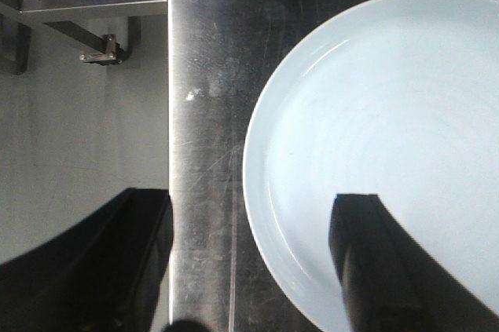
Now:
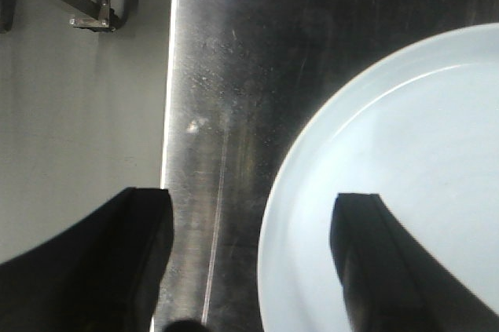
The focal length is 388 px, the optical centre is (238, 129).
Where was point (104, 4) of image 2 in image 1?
[110, 39]
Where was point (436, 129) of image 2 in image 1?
[367, 78]
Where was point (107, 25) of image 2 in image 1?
[114, 58]
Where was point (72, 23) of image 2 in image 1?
[82, 59]
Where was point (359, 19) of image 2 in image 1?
[304, 5]
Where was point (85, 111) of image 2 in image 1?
[98, 139]
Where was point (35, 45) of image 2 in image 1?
[49, 83]
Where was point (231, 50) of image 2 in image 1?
[214, 37]
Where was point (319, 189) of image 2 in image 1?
[287, 131]
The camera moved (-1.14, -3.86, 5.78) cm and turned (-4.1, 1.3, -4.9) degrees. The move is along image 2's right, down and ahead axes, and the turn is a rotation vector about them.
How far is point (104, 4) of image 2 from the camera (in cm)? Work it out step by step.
Same point in image 1: (110, 39)
Lens distortion: small
Without the rotation = (110, 39) rotated by (4.1, -1.3, 4.9) degrees = (107, -3)
Shift in y = -3 - 4 = -7 px, too small to triangulate
Depth ~ 100.8 cm
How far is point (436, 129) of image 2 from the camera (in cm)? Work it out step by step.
Same point in image 1: (367, 78)
Lens distortion: small
Without the rotation = (367, 78) rotated by (4.1, -1.3, 4.9) degrees = (364, 61)
Shift in x = 364 - 436 = -72 px
Pixels from centre = 364 - 238 = 126 px
Depth = (focal length * move right - pixels from centre * move ahead) / shift = (388 * (-1.14) - 126 * 5.78) / (-72) = (-442.32 - 728.28) / (-72) = -1170.6 / (-72) = 16.3 cm
